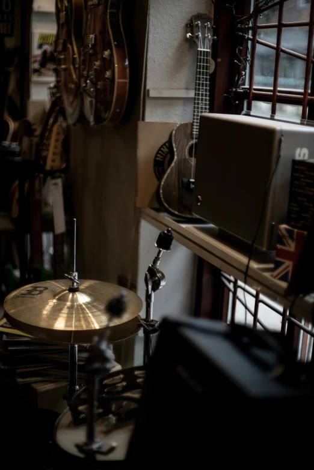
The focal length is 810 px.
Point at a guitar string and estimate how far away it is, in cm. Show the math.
Pixel: (197, 104)
Edges: (192, 178), (199, 24)
Size in the image = sqrt((199 - 192)**2 + (178 - 24)**2) = 154 px
True size ~ 48.7 cm
Depth = focal length * true size / size in the image = 810 * 48.7 / 154 = 256.1 cm
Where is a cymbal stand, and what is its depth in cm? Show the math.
Pixel: (72, 348)
Edges: (68, 400), (74, 218)
Size in the image = sqrt((74 - 68)**2 + (400 - 218)**2) = 182 px
True size ~ 50.3 cm
Depth = focal length * true size / size in the image = 810 * 50.3 / 182 = 223.9 cm
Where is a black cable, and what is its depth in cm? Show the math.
Pixel: (261, 219)
Edges: (245, 314), (281, 136)
Size in the image = sqrt((281 - 245)**2 + (314 - 136)**2) = 182 px
True size ~ 43.5 cm
Depth = focal length * true size / size in the image = 810 * 43.5 / 182 = 193.6 cm
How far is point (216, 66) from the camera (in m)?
2.657
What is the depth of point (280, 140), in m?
1.887
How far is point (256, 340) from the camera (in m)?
1.511
